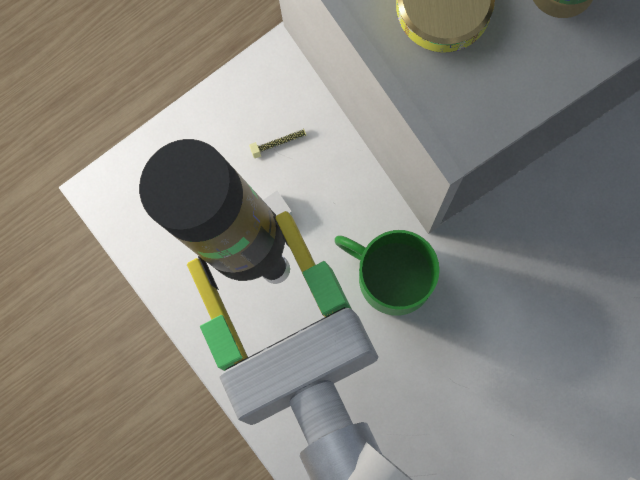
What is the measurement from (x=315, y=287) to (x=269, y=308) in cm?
33.3

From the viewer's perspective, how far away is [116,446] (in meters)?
2.133

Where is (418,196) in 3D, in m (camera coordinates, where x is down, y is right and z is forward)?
(-0.046, 0.103, 1.340)

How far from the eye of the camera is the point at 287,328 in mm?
1443

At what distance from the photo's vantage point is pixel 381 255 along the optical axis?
144.7 centimetres

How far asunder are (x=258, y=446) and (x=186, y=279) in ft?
0.673

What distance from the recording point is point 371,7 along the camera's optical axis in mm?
1145

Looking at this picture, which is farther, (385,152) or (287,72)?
(287,72)

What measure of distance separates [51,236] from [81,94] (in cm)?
25.2

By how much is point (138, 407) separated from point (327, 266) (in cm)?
109.5

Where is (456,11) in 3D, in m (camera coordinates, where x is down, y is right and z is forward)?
(-0.198, 0.118, 1.107)

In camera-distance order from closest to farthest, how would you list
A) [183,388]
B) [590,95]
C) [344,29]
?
[344,29]
[590,95]
[183,388]

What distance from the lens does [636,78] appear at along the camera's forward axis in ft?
4.769

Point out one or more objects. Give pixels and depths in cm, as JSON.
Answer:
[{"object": "mug", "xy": [394, 270], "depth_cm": 144.4}, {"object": "bolt", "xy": [274, 143], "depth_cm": 146.0}]

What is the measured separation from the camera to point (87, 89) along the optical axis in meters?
2.211

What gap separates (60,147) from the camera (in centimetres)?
220.0

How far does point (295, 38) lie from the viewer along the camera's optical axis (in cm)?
146.1

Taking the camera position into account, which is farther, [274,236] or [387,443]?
[387,443]
